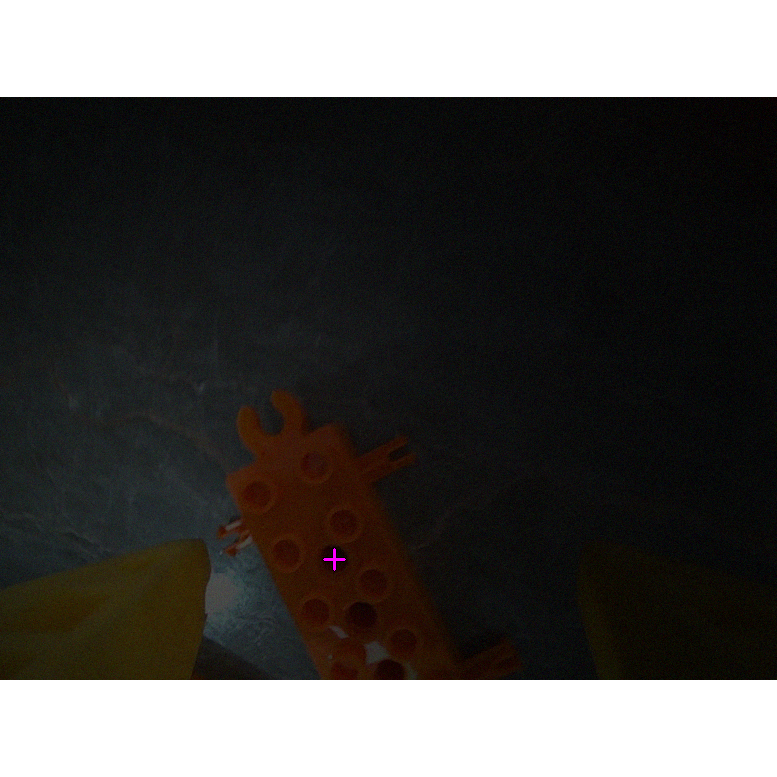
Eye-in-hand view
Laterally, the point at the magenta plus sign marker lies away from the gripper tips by 1.6 centimetres to the left.
